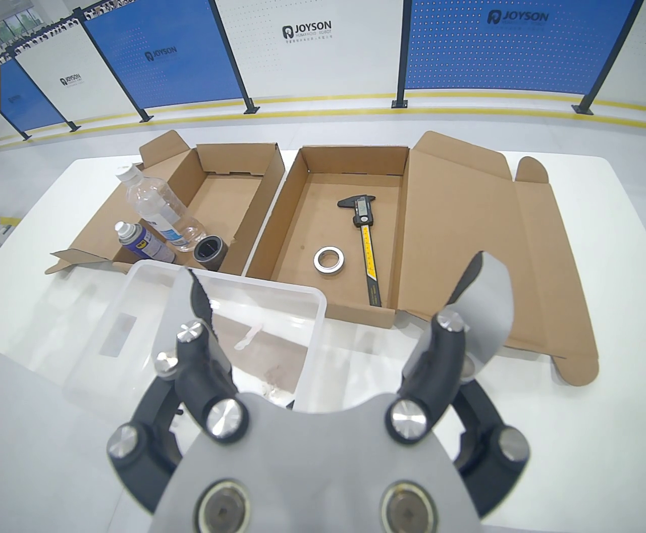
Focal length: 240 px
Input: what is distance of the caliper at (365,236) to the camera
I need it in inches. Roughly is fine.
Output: 16
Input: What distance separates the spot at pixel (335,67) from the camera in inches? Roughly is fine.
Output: 79
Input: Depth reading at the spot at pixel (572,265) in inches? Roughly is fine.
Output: 13
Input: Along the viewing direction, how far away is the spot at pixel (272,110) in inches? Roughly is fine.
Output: 91
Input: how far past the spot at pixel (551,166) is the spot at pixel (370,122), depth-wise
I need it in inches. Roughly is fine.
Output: 61
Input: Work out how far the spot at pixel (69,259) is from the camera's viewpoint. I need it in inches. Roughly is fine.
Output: 17
